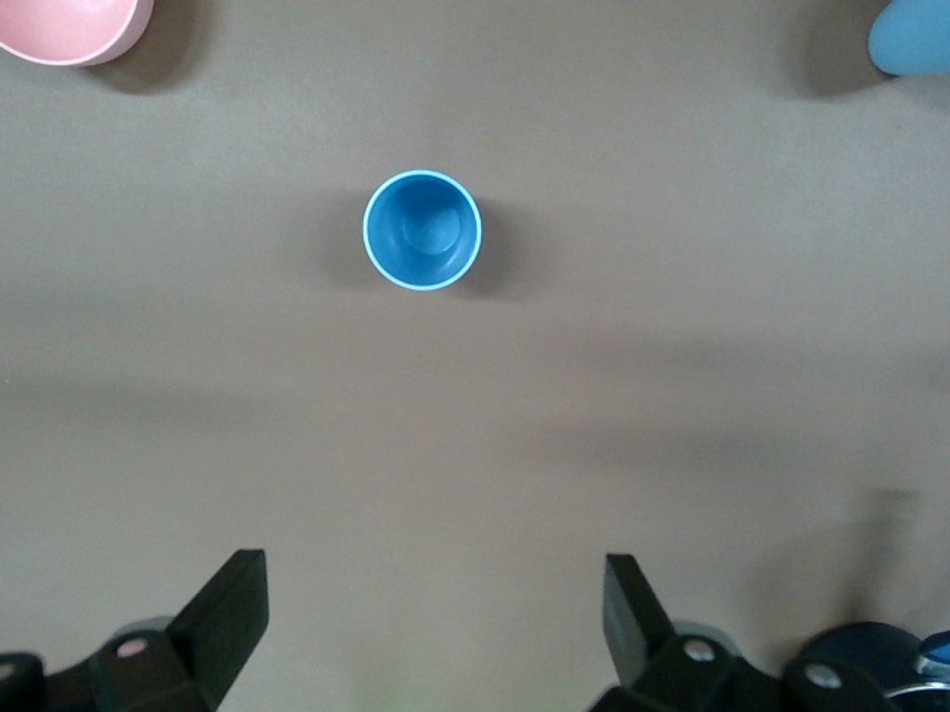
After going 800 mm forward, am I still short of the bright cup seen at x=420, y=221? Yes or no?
no
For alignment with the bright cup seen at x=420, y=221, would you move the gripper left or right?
left
